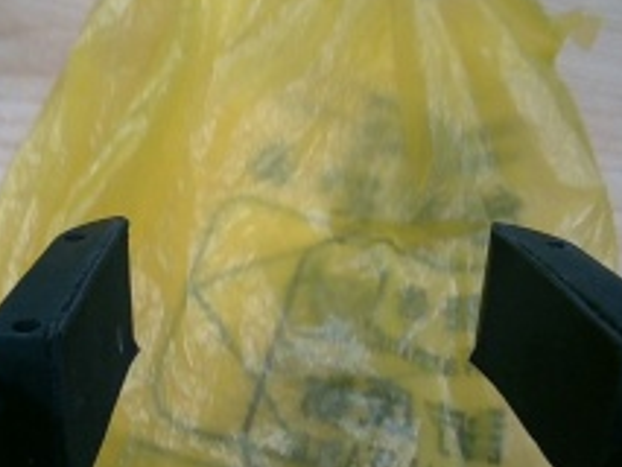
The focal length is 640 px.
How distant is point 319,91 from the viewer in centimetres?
18.7

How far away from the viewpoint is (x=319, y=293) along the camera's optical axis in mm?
160

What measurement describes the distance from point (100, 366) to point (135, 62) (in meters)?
0.106

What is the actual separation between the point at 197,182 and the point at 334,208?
38 mm

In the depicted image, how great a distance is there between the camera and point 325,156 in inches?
7.34

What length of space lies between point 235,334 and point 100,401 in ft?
0.230

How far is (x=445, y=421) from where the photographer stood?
0.483ft

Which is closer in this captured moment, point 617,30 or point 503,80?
point 503,80

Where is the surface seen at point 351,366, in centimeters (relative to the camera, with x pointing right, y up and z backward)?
(0.9, -3.1, -15.0)

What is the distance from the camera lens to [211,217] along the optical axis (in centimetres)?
16.8

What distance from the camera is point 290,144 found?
0.607ft

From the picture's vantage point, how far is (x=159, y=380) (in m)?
0.138

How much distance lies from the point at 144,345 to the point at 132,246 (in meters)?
0.025

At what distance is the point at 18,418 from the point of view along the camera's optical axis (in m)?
0.066

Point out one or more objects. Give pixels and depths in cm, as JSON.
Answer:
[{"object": "yellow bag", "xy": [334, 237], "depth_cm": 17.1}]

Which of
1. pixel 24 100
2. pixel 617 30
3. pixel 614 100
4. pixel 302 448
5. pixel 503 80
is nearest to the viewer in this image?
pixel 302 448

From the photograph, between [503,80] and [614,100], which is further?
[614,100]

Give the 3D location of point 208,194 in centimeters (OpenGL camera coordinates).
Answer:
(-2.8, 1.1, -17.0)
